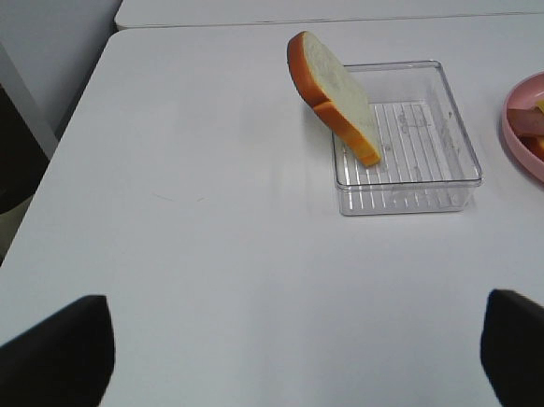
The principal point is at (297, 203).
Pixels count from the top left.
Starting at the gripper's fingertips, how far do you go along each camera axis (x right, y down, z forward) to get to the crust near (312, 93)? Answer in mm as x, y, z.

[14, -133, 304]

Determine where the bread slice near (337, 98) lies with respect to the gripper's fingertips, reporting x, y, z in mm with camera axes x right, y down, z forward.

[39, -134, 329]

